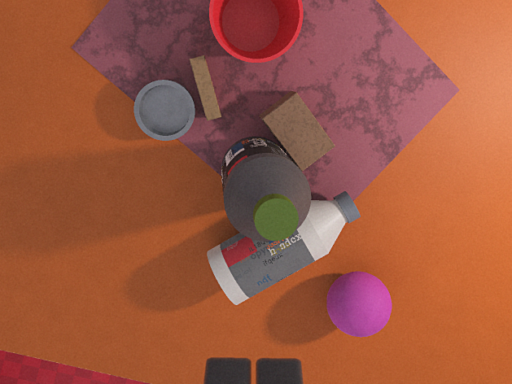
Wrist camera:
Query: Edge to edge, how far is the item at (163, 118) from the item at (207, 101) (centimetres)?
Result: 0.8 cm
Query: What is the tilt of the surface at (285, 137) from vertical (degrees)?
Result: 90 deg
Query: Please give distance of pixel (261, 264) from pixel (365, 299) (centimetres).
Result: 11.0 cm
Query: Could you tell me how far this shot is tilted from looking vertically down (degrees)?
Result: 15 deg
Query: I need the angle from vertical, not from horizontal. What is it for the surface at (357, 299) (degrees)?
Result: 51 deg
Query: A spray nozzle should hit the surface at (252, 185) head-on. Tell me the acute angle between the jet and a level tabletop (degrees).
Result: 32 deg
